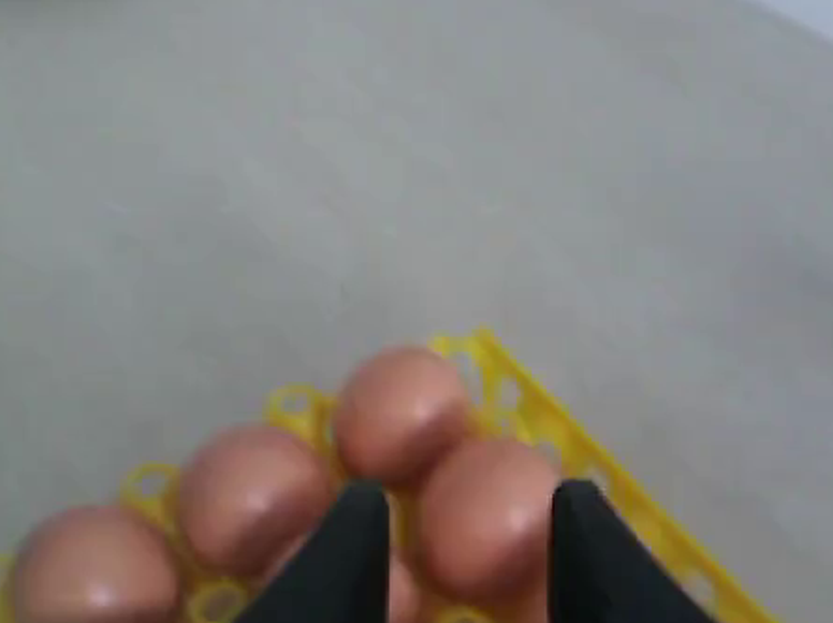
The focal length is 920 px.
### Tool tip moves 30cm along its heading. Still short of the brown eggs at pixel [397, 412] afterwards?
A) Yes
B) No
B

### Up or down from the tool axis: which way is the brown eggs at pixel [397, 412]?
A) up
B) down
B

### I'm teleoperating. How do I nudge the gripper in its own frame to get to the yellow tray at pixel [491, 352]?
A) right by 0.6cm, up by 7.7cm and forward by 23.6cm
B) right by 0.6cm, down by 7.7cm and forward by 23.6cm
B

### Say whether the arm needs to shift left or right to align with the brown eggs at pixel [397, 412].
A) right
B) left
B

